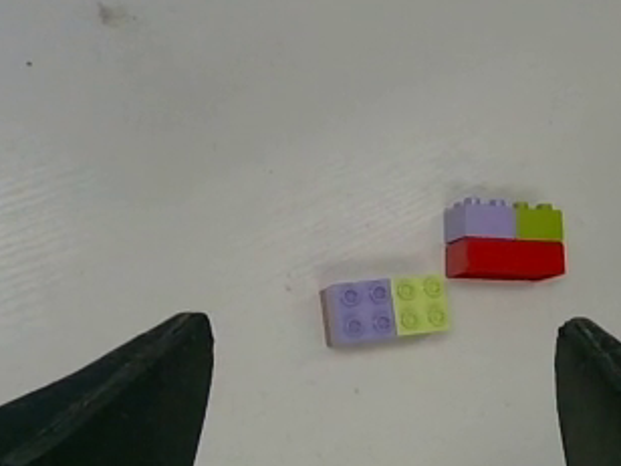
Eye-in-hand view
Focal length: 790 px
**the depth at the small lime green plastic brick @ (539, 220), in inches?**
Estimated at 18.1 in.

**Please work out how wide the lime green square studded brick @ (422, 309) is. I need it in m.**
Best guess: 0.029 m.

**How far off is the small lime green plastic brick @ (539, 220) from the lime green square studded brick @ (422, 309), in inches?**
I get 3.5 in.

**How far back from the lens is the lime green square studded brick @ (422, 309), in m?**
It's roughly 0.429 m from the lens.

